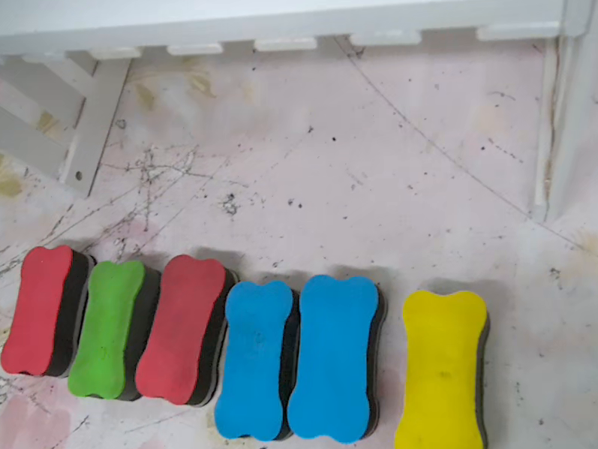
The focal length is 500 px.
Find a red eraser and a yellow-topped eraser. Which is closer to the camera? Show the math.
Red eraser: pixel (182, 348), depth ~ 25.8 cm
Yellow-topped eraser: pixel (448, 322), depth ~ 22.0 cm
Compare the depths: 22.0 < 25.8
Closer: yellow-topped eraser
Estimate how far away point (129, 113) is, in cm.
34.6
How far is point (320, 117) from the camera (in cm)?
29.6
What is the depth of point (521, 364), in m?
0.23
